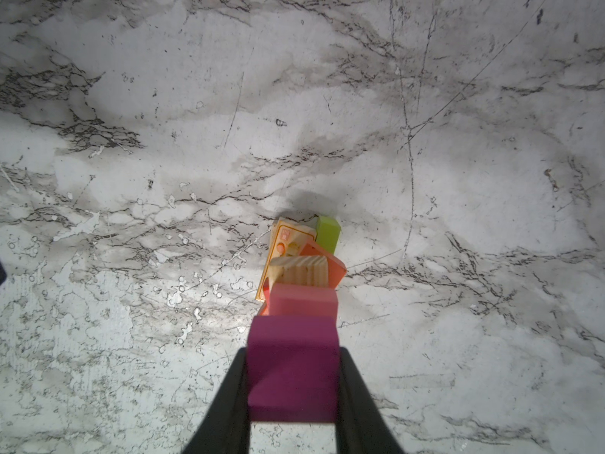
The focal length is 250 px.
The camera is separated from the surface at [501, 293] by 0.219 metres.
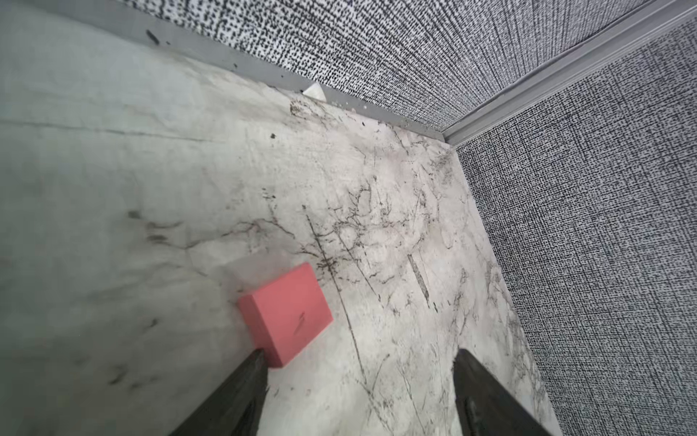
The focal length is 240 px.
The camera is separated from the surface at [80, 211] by 0.074 metres.
